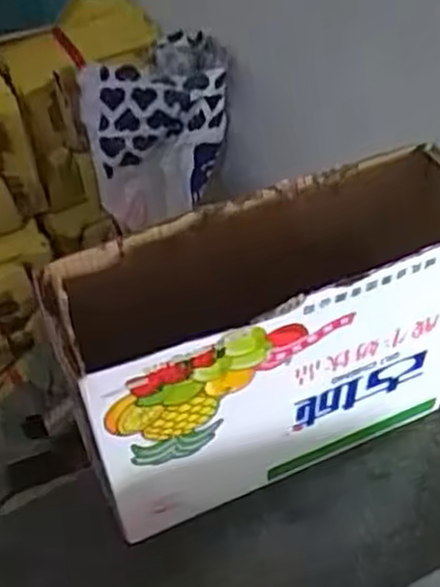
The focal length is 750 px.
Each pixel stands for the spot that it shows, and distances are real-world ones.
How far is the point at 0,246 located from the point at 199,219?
29.76 inches

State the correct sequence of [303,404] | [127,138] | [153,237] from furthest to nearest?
[127,138], [303,404], [153,237]

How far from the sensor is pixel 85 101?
3.443 ft

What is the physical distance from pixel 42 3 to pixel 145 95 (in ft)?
1.221

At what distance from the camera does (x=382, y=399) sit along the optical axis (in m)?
0.694

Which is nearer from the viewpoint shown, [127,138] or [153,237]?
[153,237]

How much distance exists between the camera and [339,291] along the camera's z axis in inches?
21.28

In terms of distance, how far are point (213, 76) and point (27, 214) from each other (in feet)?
1.587

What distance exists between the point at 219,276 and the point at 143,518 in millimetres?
223

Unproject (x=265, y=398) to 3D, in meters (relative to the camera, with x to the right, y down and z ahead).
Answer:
(0.037, 0.087, 0.607)

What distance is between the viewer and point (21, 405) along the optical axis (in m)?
1.231

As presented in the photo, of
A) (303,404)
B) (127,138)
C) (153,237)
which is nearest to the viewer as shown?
(153,237)

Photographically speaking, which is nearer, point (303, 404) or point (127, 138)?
point (303, 404)

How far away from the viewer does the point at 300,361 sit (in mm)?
591

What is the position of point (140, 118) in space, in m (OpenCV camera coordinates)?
(-0.098, -0.215, 1.012)

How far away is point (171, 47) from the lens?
42.89 inches

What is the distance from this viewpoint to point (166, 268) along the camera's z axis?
23.91 inches

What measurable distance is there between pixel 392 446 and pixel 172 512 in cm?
23.5

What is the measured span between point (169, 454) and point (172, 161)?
56.0 centimetres

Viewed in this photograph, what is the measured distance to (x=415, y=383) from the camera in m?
0.698

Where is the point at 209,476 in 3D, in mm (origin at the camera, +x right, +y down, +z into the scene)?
(-9, 163, 651)

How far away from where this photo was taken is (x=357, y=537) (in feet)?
2.253
